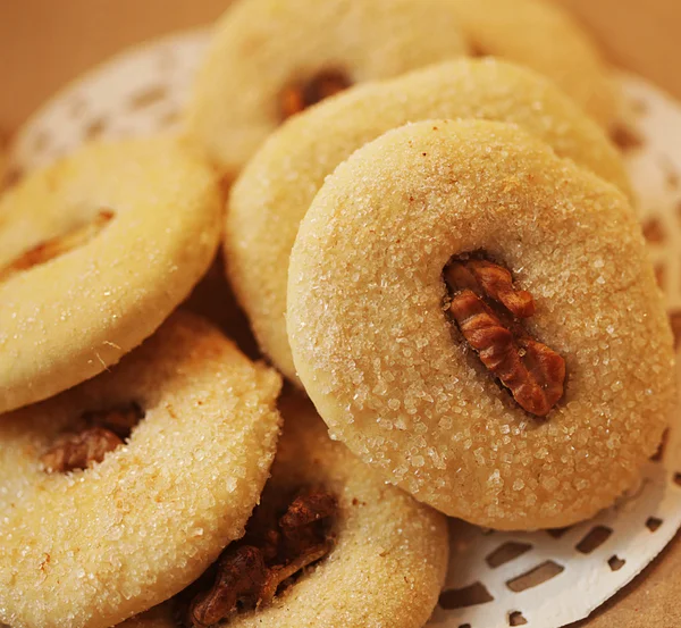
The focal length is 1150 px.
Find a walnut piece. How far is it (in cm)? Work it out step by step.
Location: (504, 333)
Endpoints: (459, 260), (551, 410)
Apparent size = sqrt((551 - 459)^2 + (410 - 260)^2) = 176 px
Actual size ≈ 2.5 cm
Depth = focal length * actual size / apparent size = 1150 * 2.5 / 176 = 16.3 cm
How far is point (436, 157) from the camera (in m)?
0.166
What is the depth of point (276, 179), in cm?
18.3
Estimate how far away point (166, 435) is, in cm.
17.0
